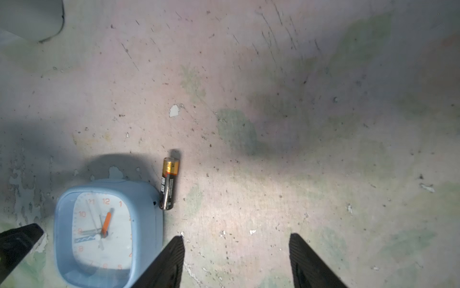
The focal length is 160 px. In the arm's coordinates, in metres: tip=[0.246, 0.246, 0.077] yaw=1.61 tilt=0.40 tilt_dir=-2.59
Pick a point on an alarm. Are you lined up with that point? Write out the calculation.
Alarm: at (109, 213)
Going straight down, the gripper lands at: (247, 196)
Offset right in the image: about -0.127 m
Offset up in the image: about -0.013 m
Image right, in the arm's axes = (cos(yaw), sin(yaw)) = (cos(1.61), sin(1.61)) = (-0.039, 0.999)
Image up, in the arm's axes = (-sin(yaw), cos(yaw)) = (-0.999, -0.039)
Move = offset right * image right + offset up * image up = -0.127 * (-0.039, 0.999) + (-0.013) * (-0.999, -0.039) = (0.018, -0.126) m
New position = tip + move = (0.246, 0.246) + (0.018, -0.126) = (0.264, 0.120) m
Distance to move = sqrt(0.018^2 + (-0.126)^2) = 0.127 m
Lined up (within 0.02 m)? 0.127 >= 0.02, so no
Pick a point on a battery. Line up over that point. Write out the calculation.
Battery: at (170, 162)
Going straight down, the gripper lands at: (247, 196)
Offset right in the image: about -0.073 m
Offset up in the image: about 0.031 m
Image right, in the arm's axes = (cos(yaw), sin(yaw)) = (cos(1.61), sin(1.61)) = (-0.039, 0.999)
Image up, in the arm's axes = (-sin(yaw), cos(yaw)) = (-0.999, -0.039)
Move = offset right * image right + offset up * image up = -0.073 * (-0.039, 0.999) + 0.031 * (-0.999, -0.039) = (-0.028, -0.074) m
New position = tip + move = (0.246, 0.246) + (-0.028, -0.074) = (0.218, 0.172) m
Distance to move = sqrt((-0.028)^2 + (-0.074)^2) = 0.079 m
Lined up to begin with (within 0.02 m)? 0.079 >= 0.02, so no
